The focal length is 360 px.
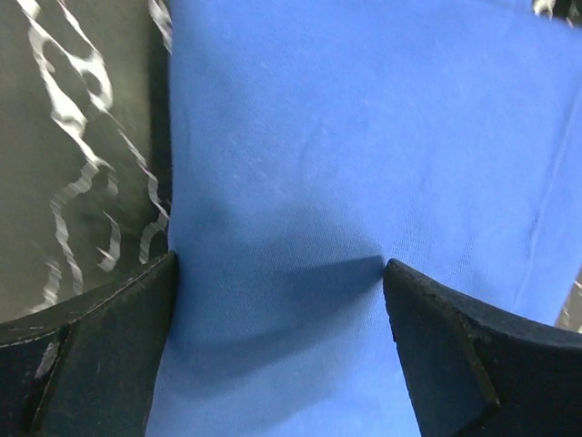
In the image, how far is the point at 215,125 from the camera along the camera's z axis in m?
0.124

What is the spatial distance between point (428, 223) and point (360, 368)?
0.228 ft

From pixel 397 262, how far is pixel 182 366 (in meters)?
0.091

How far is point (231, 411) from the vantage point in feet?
0.469

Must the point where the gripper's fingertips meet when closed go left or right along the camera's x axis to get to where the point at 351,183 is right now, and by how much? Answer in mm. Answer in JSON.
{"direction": "right", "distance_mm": 28}

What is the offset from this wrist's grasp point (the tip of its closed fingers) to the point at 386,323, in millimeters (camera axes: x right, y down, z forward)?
(46, 26, 4)

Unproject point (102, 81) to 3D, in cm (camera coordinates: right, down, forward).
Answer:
(-8.1, -6.2, 15.7)

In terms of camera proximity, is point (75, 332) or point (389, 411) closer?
point (75, 332)

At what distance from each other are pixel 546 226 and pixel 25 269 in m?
0.256

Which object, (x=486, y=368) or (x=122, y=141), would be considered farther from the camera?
(x=122, y=141)

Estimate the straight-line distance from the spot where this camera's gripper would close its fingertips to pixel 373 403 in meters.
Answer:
0.080

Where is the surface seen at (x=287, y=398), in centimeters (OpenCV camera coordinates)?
(0.1, 7.5, 14.9)

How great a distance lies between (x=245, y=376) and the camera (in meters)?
0.140

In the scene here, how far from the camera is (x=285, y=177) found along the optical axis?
0.130m

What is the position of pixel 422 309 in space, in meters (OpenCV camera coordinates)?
(0.040, 0.026, 0.104)

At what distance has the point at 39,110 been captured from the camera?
5.94 inches

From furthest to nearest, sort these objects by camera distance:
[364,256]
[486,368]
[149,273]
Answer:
[364,256] > [149,273] > [486,368]

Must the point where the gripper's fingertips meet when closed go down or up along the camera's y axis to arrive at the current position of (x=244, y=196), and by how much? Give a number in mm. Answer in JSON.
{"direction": "up", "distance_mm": 28}

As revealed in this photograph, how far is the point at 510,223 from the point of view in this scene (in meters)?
0.169

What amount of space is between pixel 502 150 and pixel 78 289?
0.689 ft

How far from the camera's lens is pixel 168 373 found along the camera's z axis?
0.136 meters

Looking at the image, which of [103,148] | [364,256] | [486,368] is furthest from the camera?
[103,148]

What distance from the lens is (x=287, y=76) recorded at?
4.99 inches

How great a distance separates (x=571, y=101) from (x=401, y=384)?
0.514ft

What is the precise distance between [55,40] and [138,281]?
0.113 metres

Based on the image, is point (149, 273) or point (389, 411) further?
point (389, 411)

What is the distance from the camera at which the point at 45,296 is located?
0.168 meters
